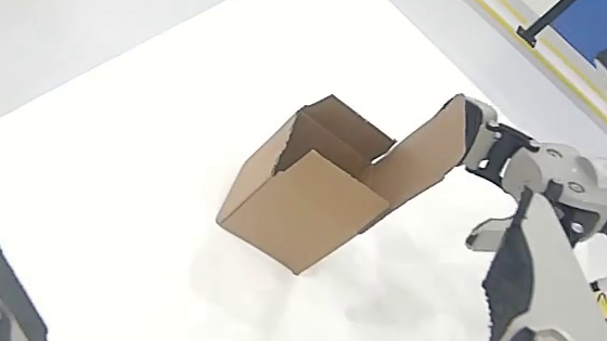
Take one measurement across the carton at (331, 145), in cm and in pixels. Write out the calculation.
Real size ≈ 10.4 cm
Endpoints: (305, 106), (381, 220)
Apparent size = √((381 − 305)² + (220 − 106)²) = 137 px
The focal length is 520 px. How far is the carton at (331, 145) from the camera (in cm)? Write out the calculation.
Distance from the camera = focal length × real size / apparent size = 520 × 10.4 / 137 = 39.5 cm
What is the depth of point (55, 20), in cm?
129.9
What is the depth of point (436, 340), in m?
0.479
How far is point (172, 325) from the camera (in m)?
0.350
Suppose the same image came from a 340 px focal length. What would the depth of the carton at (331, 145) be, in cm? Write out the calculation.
Distance from the camera = focal length × real size / apparent size = 340 × 10.4 / 137 = 25.8 cm
